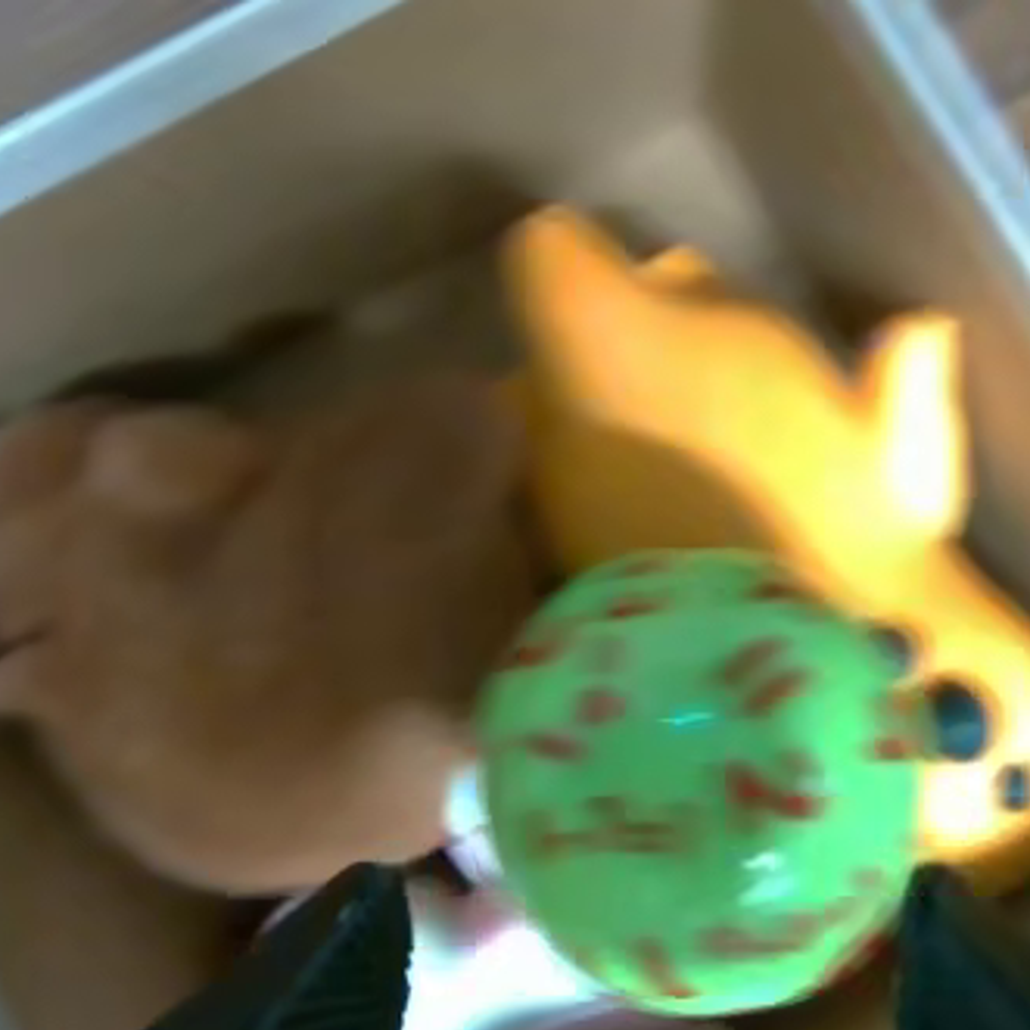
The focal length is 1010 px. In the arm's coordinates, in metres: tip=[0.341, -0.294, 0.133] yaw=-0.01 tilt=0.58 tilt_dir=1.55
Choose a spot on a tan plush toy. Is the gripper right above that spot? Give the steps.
Tan plush toy: at (225, 636)
Spot straight below the gripper: (622, 873)
Offset right in the picture ≈ -0.062 m
Offset up in the picture ≈ 0.028 m
Picture right, in the arm's axes = (cos(yaw), sin(yaw)) = (cos(-0.01), sin(-0.01)) = (1.000, -0.010)
Picture up, in the arm's axes = (-sin(yaw), cos(yaw)) = (0.010, 1.000)
Move = offset right · picture right + offset up · picture up = -0.062 · (1.000, -0.010) + 0.028 · (0.010, 1.000) = (-0.062, 0.029) m
Target = tip + move = (0.341, -0.294) + (-0.062, 0.029) = (0.279, -0.265) m
Distance to move = √((-0.062)² + 0.029²) = 0.068 m
Lined up (within 0.02 m)? 0.068 ≥ 0.02, so no
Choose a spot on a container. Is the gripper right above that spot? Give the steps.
Container: at (7, 169)
Spot straight below the gripper: (622, 873)
Offset right in the picture ≈ -0.095 m
Offset up in the picture ≈ 0.098 m
Picture right, in the arm's axes = (cos(yaw), sin(yaw)) = (cos(-0.01), sin(-0.01)) = (1.000, -0.010)
Picture up, in the arm's axes = (-sin(yaw), cos(yaw)) = (0.010, 1.000)
Move = offset right · picture right + offset up · picture up = -0.095 · (1.000, -0.010) + 0.098 · (0.010, 1.000) = (-0.094, 0.099) m
Target = tip + move = (0.341, -0.294) + (-0.094, 0.099) = (0.247, -0.195) m
Distance to move = √((-0.094)² + 0.099²) = 0.137 m
Lined up (within 0.02 m)? 0.137 ≥ 0.02, so no
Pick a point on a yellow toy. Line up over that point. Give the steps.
Yellow toy: at (875, 530)
Spot straight below the gripper: (622, 873)
Offset right in the picture ≈ 0.043 m
Offset up in the picture ≈ 0.048 m
Picture right, in the arm's axes = (cos(yaw), sin(yaw)) = (cos(-0.01), sin(-0.01)) = (1.000, -0.010)
Picture up, in the arm's axes = (-sin(yaw), cos(yaw)) = (0.010, 1.000)
Move = offset right · picture right + offset up · picture up = 0.043 · (1.000, -0.010) + 0.048 · (0.010, 1.000) = (0.043, 0.048) m
Target = tip + move = (0.341, -0.294) + (0.043, 0.048) = (0.384, -0.246) m
Distance to move = √(0.043² + 0.048²) = 0.064 m
Already lined up (within 0.02 m)? 0.064 ≥ 0.02, so no
